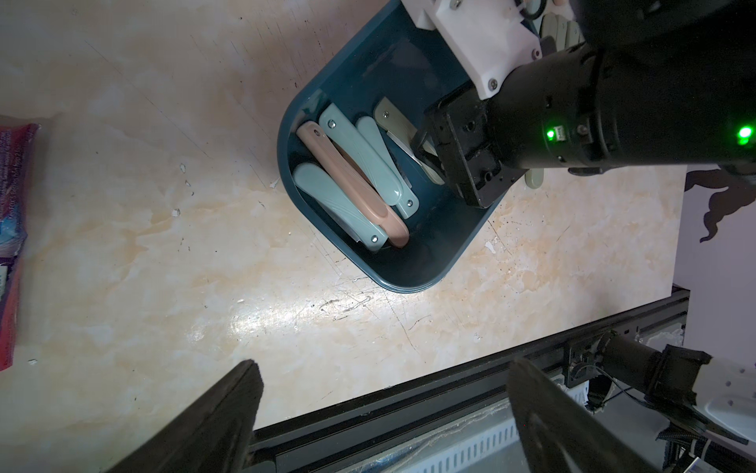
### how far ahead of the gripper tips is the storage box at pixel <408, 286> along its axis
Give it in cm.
about 10.1cm

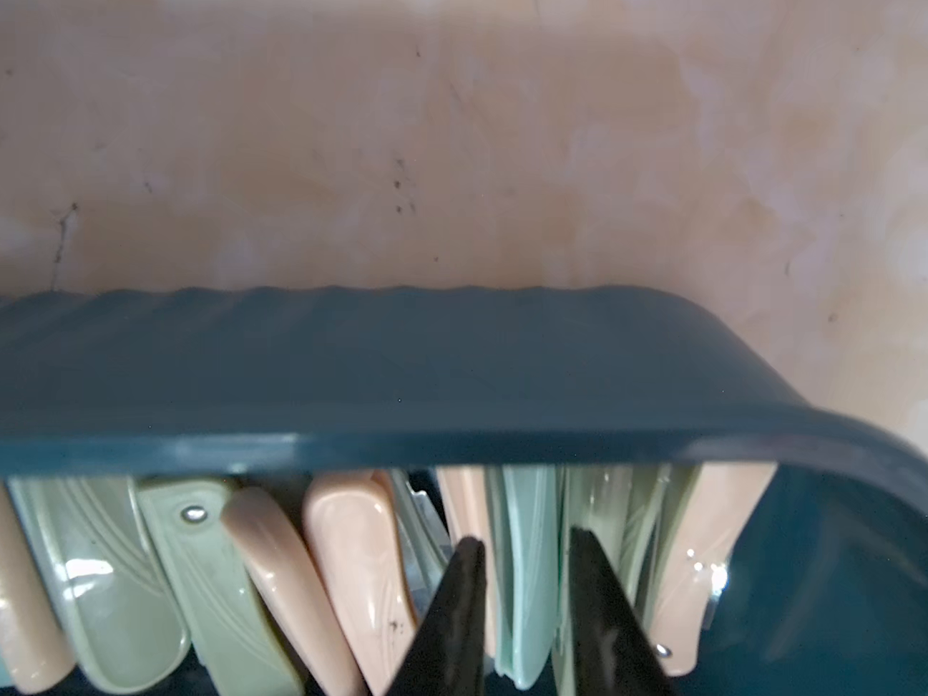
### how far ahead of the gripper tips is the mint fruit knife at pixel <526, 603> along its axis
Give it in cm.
about 1.4cm

